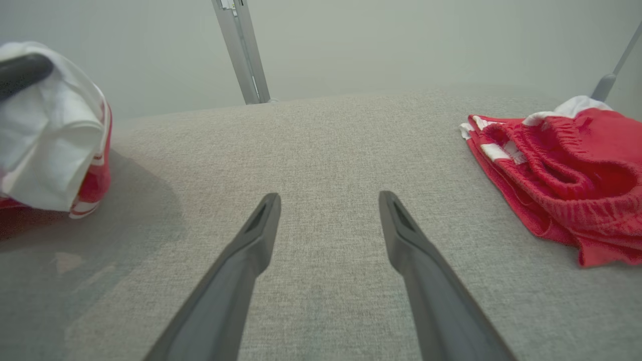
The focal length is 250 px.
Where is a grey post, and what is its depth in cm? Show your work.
Position in the image: (241, 50)
Edge pixels: (228, 54), (257, 47)
Apparent size = sqrt((257 - 228)^2 + (54 - 47)^2) = 30 px
Physical size: about 7.6 cm
Distance from the camera = focal length * physical size / apparent size = 250 * 7.6 / 30 = 63.3 cm
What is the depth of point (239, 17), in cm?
57.1
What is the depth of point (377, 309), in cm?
13.5
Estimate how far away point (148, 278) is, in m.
0.159
